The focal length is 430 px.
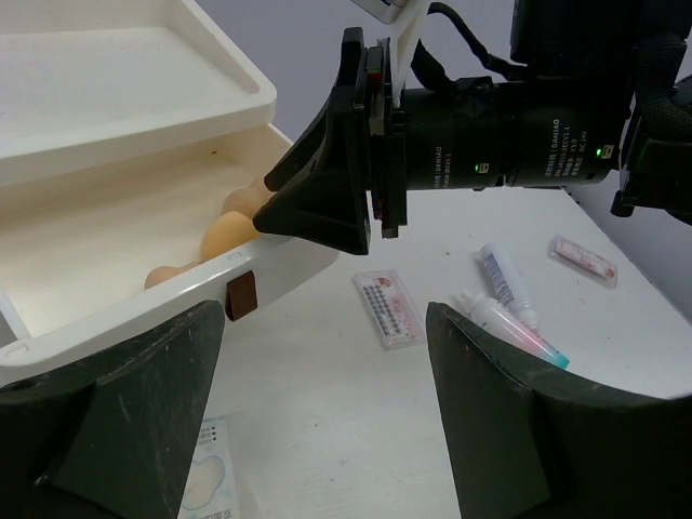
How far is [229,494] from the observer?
33.7 centimetres

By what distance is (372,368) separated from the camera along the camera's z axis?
0.50 m

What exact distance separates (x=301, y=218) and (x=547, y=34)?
15.8cm

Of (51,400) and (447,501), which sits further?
(447,501)

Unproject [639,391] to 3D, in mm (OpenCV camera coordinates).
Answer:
(411, 175, 572)

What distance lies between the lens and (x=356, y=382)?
484mm

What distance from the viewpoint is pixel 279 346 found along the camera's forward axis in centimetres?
49.2

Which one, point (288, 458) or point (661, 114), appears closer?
point (661, 114)

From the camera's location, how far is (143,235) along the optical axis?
345 millimetres

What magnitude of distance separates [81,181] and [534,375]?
1.178 feet

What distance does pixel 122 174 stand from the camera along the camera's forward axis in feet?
1.18

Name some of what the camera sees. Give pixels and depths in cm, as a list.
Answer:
- flat packet (386, 307): 56.9 cm

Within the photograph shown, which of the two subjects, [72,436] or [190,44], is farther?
[190,44]

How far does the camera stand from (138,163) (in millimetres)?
363

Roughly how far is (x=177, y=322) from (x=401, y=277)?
0.52 m

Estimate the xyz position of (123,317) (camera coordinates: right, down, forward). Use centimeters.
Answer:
(-11.5, 2.9, 22.6)

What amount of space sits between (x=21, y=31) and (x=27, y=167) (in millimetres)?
197

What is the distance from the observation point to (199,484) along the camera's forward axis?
33.7 cm
